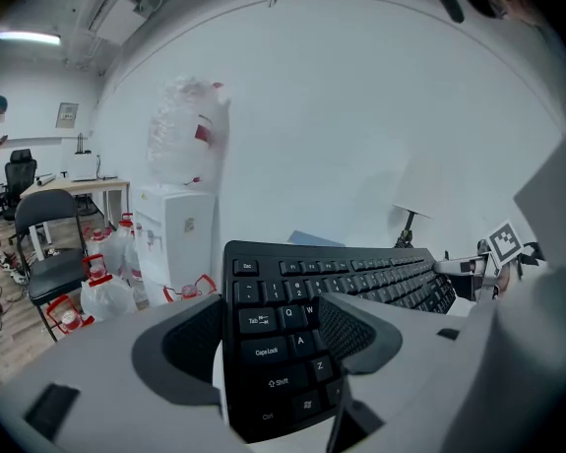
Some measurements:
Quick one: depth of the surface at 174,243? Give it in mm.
approx. 514 mm
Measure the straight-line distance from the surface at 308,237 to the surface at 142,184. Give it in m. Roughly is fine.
approx. 0.75 m
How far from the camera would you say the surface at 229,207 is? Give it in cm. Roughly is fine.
approx. 69 cm
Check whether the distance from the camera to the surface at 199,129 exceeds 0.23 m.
yes
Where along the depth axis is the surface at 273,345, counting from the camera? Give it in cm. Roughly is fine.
approx. 9 cm
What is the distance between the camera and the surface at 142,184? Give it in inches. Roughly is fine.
approx. 19 in
